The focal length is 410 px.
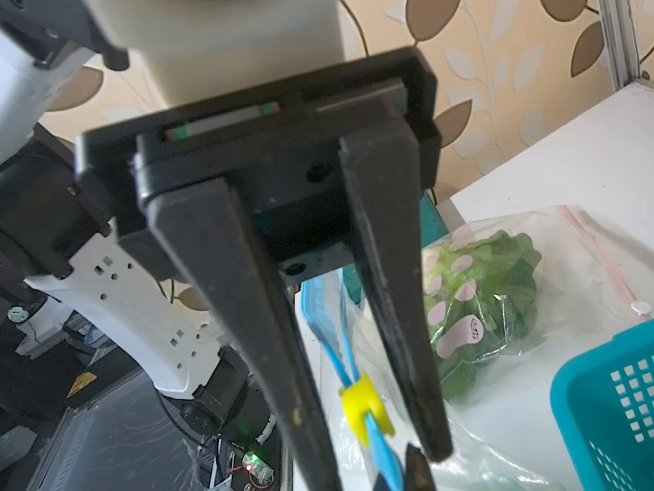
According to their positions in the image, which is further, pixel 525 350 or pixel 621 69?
pixel 621 69

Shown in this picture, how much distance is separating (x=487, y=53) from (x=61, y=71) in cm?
61.9

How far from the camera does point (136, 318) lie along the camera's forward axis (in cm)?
45.0

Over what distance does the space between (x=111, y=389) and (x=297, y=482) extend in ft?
2.032

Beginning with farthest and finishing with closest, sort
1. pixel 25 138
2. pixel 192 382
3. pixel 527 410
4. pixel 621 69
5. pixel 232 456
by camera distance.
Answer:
pixel 621 69 → pixel 232 456 → pixel 192 382 → pixel 527 410 → pixel 25 138

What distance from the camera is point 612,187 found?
1.662 feet

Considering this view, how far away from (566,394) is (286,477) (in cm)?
37.1

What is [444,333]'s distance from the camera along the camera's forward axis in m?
0.413

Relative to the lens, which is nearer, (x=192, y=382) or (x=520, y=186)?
(x=192, y=382)

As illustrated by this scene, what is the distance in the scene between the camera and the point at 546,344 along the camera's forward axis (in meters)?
0.418

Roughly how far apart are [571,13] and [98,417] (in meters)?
1.135

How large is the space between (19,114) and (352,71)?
24.3cm

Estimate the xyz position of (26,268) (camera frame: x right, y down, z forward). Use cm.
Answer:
(-23.0, 1.7, 36.9)

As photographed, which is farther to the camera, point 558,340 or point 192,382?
point 192,382

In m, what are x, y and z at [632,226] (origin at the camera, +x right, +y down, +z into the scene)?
(0.373, -0.023, 0.450)

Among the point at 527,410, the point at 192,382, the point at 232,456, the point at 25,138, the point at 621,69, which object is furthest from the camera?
the point at 621,69

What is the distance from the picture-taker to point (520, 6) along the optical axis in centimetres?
62.6

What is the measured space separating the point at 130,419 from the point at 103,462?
0.234ft

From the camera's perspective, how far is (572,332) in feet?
1.308

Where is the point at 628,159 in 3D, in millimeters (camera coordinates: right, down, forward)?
(424, -113, 519)

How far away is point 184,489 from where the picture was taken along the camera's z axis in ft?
2.052

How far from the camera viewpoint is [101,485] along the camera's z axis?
760 millimetres

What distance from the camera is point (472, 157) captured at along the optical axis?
75.0 cm
